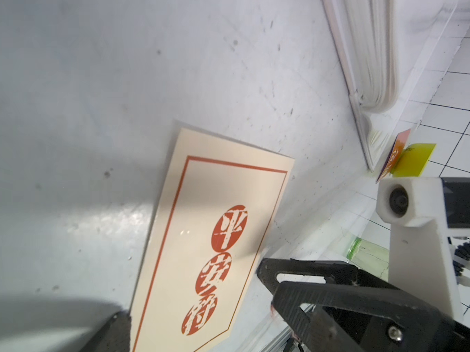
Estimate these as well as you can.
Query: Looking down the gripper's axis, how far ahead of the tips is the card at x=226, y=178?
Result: roughly 0.038 m
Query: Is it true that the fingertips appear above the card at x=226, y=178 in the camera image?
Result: no
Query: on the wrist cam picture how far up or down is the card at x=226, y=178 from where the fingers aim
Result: up by 0.042 m
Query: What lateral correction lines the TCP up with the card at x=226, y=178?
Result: right by 0.008 m
